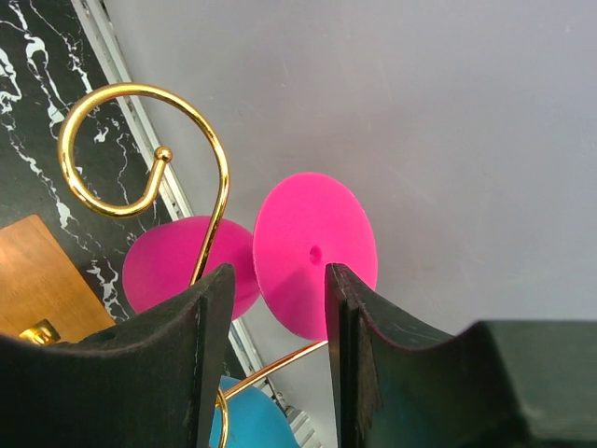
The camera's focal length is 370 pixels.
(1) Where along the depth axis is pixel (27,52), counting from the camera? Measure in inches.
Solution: 15.2 inches
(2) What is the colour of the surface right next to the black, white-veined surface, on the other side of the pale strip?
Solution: Grey
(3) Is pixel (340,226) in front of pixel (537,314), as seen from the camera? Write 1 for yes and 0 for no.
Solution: 1
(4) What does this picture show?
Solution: A tilted close-up of dark gripper fingers near bright pink rounded objects and a curled gold metal rod, with a blue object below and a plain grey surface behind.
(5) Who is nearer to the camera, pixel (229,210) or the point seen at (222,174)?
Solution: The point seen at (222,174)
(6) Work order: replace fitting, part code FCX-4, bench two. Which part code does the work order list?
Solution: FCX-4
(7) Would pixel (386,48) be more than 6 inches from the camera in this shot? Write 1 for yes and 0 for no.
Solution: 1
